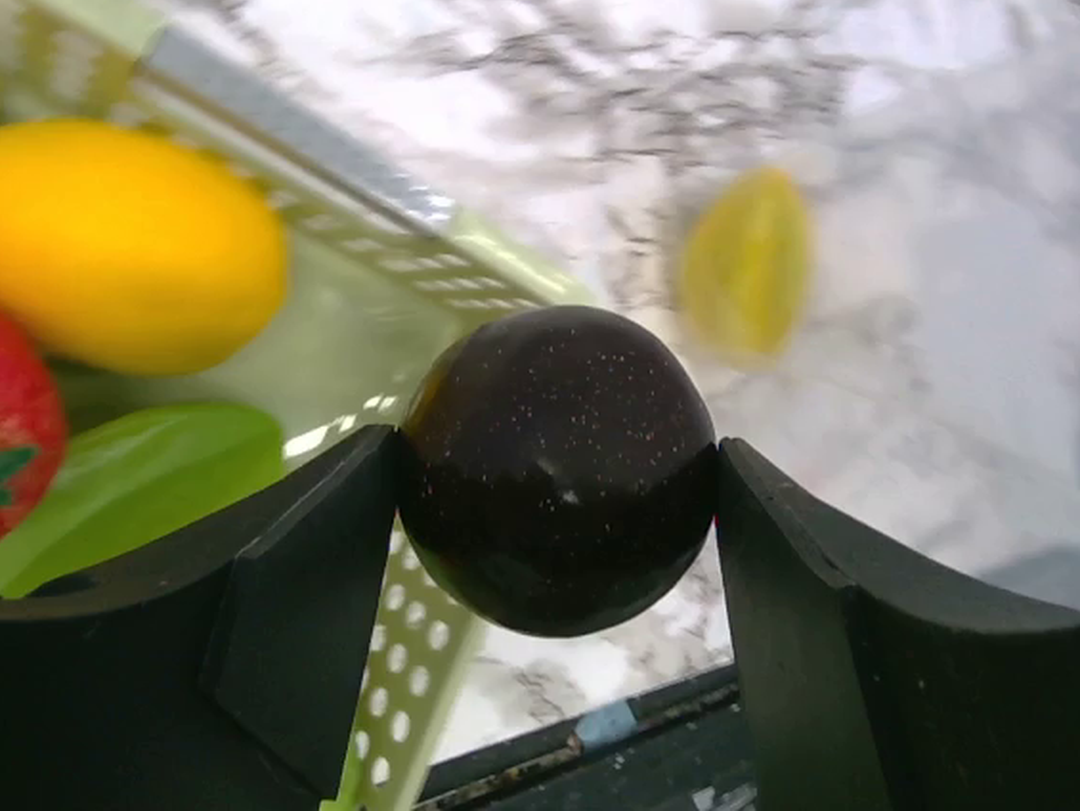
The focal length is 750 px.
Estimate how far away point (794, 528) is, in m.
0.10
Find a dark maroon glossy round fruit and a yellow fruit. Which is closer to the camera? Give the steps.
Dark maroon glossy round fruit: pixel (559, 490), depth: about 12.1 cm
Yellow fruit: pixel (121, 245), depth: about 17.9 cm
Compare the depths: 12.1 < 17.9
Answer: dark maroon glossy round fruit
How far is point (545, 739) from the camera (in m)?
0.36
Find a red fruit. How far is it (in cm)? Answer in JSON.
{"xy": [14, 408], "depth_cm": 15.6}
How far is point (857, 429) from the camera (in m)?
0.48
